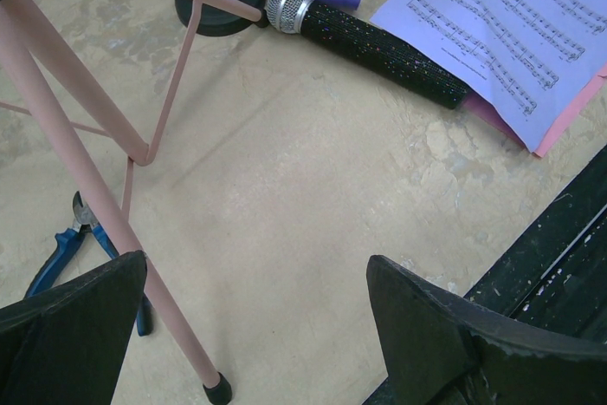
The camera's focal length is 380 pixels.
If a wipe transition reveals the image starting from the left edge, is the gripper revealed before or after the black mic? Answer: before
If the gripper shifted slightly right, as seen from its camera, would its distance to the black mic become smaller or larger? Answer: smaller
